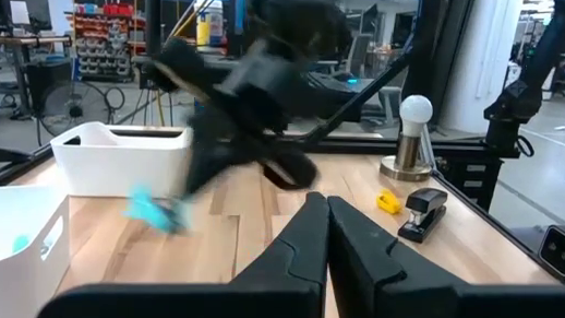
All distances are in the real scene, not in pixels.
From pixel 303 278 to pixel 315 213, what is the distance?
32mm

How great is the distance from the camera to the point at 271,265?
0.07 m

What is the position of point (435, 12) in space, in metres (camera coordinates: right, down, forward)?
(0.301, -0.287, 0.671)

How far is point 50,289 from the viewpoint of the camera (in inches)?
11.90

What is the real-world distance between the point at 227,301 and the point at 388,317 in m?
0.03

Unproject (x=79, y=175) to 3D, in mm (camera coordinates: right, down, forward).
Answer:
(-245, 19, 432)

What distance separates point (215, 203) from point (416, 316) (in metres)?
0.38

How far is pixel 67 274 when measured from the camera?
311 millimetres

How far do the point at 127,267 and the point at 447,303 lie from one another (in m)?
0.33

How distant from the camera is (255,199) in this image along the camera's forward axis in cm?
42.4

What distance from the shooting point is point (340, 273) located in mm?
85

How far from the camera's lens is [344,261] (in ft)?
0.27

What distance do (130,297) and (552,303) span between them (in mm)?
42

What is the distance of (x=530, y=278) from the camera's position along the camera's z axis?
34.3cm

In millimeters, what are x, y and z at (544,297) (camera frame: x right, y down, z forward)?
(26, 14, 34)

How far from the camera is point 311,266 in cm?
6.4

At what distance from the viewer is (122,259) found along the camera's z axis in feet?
1.08
